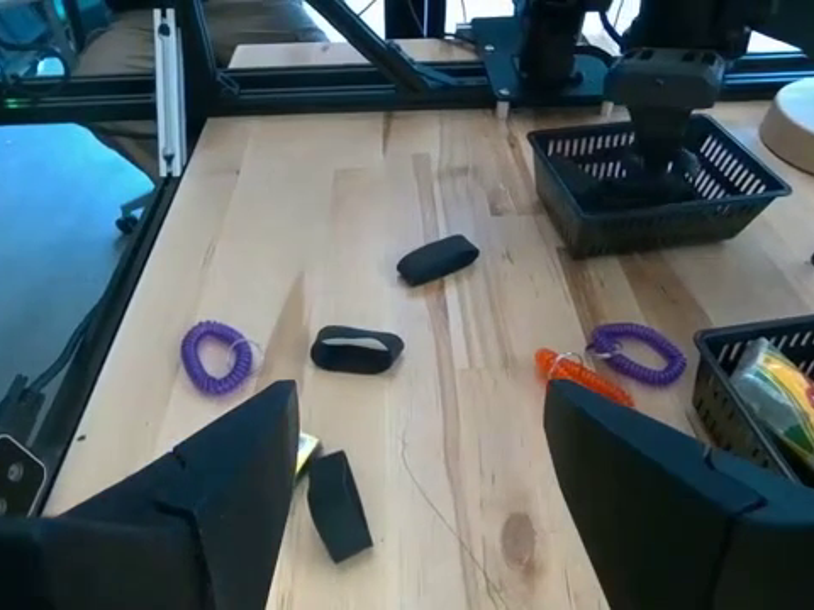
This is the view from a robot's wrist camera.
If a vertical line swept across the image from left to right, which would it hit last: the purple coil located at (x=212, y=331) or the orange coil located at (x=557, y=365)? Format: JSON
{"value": "the orange coil"}

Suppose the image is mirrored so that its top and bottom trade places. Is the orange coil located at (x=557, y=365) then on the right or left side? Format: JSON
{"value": "right"}

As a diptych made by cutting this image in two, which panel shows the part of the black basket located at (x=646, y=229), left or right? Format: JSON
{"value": "right"}

